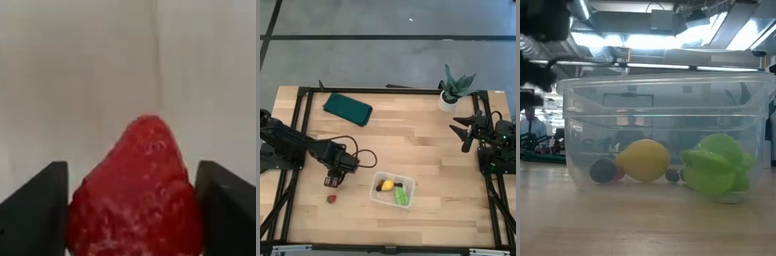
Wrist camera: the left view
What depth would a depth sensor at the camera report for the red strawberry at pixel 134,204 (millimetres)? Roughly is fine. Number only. 86
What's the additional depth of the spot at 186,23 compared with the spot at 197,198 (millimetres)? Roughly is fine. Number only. 22
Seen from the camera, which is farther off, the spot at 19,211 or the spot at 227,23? spot at 227,23
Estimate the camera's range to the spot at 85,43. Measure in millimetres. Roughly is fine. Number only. 118
